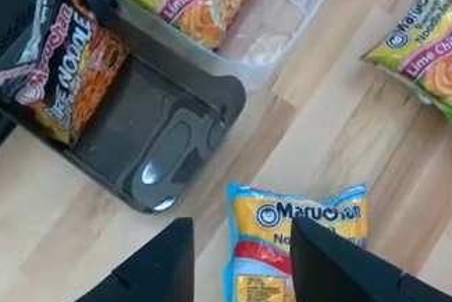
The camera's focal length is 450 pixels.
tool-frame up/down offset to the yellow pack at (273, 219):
Down: 124 millimetres
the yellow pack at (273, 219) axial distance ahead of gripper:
249 millimetres
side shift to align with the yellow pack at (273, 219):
Right: 52 millimetres
